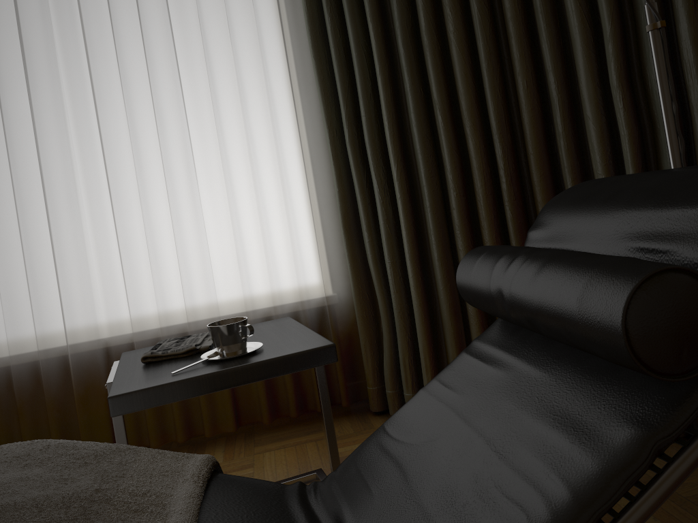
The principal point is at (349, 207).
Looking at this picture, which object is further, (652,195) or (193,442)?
(193,442)

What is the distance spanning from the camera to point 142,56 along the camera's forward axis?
2362mm

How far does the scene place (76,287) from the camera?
2275mm

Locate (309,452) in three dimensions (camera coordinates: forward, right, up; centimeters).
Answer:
(211, -14, -86)

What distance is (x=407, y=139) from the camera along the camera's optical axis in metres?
2.19

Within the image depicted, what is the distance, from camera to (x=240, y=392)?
2395 millimetres

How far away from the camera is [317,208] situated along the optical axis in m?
2.41

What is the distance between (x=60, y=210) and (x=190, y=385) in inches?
50.8

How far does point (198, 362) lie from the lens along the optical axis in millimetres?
1383

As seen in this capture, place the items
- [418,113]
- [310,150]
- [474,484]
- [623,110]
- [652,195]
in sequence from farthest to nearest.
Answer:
[310,150] → [418,113] → [623,110] → [652,195] → [474,484]

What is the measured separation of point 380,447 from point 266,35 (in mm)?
1800

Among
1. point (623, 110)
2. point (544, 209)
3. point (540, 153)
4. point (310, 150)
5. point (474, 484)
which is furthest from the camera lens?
point (310, 150)

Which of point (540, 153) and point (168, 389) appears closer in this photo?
point (168, 389)

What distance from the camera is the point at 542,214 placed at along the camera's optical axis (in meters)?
1.20

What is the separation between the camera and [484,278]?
105 cm

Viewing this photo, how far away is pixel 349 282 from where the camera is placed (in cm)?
245

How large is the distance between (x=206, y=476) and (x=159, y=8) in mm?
1897

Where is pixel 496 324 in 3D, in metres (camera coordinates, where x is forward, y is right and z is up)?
(1.18, 0.29, -0.23)

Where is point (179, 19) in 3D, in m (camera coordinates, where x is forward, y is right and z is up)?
(2.39, -0.67, 0.75)

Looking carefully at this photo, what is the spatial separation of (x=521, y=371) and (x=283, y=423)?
169cm

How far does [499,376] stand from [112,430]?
1.82m

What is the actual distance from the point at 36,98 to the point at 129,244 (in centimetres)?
65

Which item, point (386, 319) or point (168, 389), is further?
point (386, 319)
